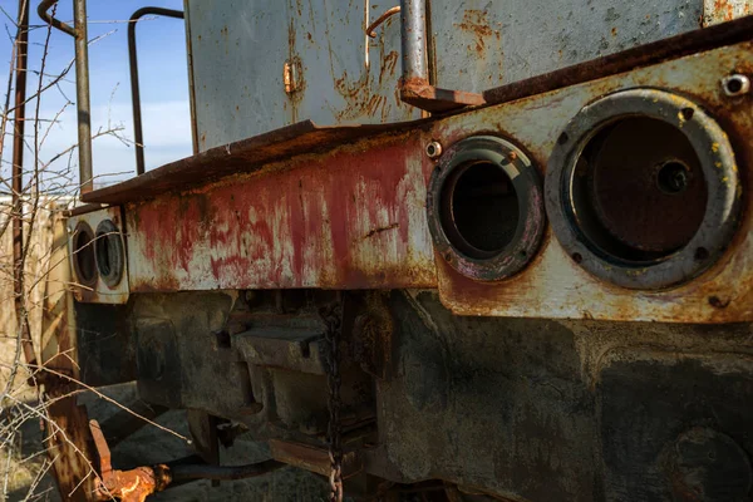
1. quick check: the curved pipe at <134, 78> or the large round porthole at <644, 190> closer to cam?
The large round porthole
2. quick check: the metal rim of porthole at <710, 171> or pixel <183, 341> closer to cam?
The metal rim of porthole at <710, 171>
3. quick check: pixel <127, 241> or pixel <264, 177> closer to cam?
Pixel <264, 177>
